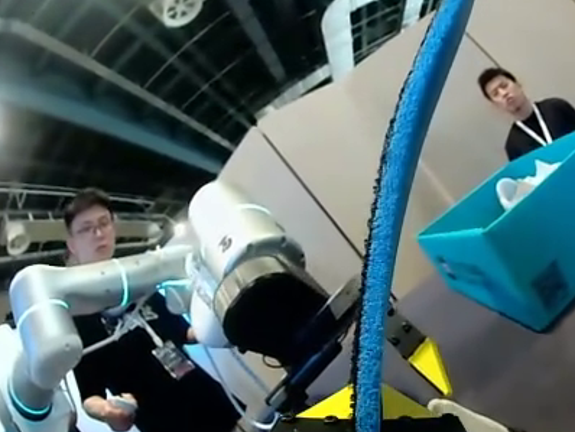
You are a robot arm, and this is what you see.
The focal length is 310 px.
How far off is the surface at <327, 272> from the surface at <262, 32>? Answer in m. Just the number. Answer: 4.51
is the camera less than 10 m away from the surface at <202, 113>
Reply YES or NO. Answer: YES
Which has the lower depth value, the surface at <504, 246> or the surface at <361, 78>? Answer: surface at <504, 246>
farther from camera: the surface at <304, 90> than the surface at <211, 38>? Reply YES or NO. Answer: YES
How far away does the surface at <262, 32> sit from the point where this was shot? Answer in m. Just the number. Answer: 4.51
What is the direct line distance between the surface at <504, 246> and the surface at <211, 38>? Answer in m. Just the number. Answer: 5.07
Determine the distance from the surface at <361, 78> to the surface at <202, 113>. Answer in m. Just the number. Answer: 4.39
